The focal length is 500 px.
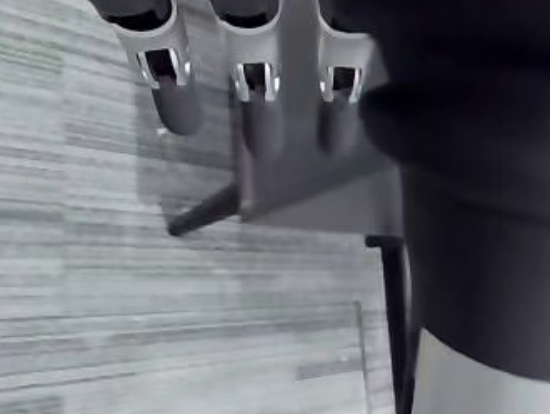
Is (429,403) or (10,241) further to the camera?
(10,241)

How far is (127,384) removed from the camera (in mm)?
609

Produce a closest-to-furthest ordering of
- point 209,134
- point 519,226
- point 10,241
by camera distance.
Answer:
1. point 519,226
2. point 10,241
3. point 209,134

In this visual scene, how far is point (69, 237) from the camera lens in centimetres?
60.6

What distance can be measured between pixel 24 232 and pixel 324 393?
0.459m

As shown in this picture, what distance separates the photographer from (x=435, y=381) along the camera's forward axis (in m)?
0.069

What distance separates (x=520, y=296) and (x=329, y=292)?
2.490 ft

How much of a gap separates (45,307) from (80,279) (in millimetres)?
44

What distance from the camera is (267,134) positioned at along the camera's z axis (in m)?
0.191

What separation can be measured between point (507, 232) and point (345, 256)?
0.791 meters

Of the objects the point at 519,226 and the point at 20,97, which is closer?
the point at 519,226

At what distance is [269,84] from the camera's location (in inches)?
6.46

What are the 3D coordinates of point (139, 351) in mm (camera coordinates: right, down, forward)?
(-156, 170, 624)

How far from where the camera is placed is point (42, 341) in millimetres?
572

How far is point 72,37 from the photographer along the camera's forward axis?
64.8cm

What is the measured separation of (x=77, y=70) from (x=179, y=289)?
0.945 feet

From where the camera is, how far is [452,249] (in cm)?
6.1

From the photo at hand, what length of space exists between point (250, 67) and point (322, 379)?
2.261 feet

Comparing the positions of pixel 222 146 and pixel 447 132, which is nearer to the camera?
pixel 447 132

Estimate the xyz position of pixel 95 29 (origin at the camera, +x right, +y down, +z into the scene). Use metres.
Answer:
(-0.214, -0.217, 0.665)

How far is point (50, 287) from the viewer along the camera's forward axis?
0.586m

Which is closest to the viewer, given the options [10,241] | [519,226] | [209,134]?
[519,226]

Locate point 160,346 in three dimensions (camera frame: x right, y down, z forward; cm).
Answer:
(-13.5, 17.0, 64.0)
